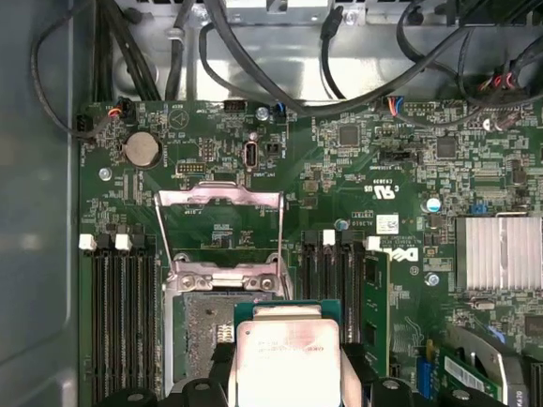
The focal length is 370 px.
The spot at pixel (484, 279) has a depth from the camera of 20.9cm.
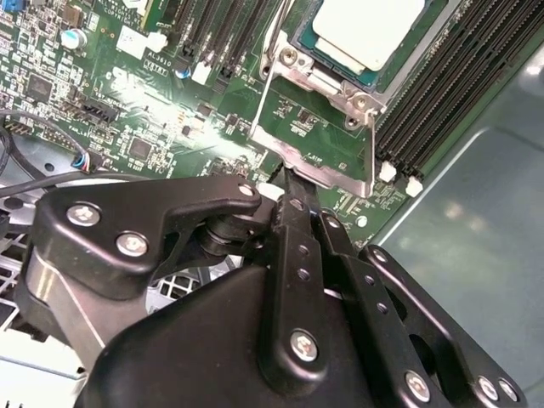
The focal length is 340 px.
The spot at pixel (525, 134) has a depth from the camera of 16.4cm.
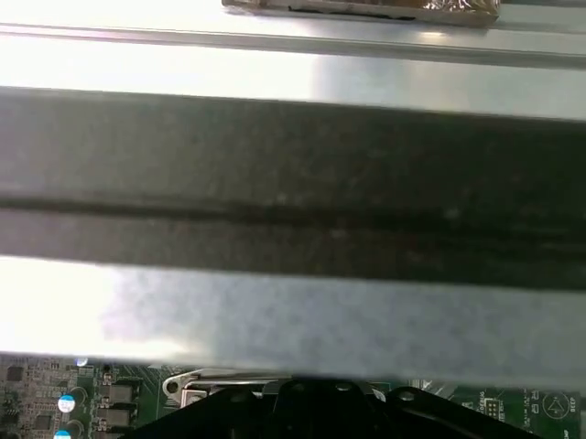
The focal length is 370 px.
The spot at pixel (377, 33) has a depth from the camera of 21.1cm.
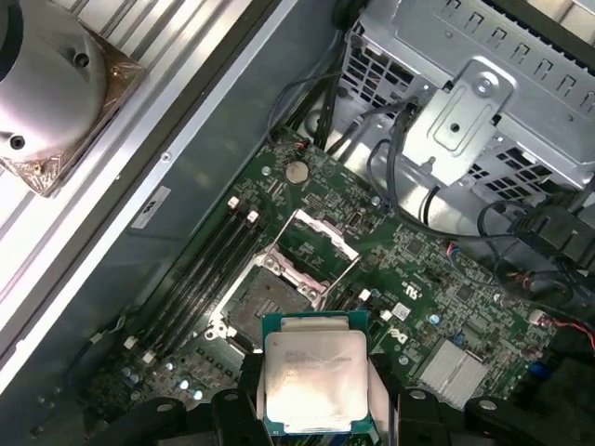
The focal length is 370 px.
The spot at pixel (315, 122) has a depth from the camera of 34.8cm.
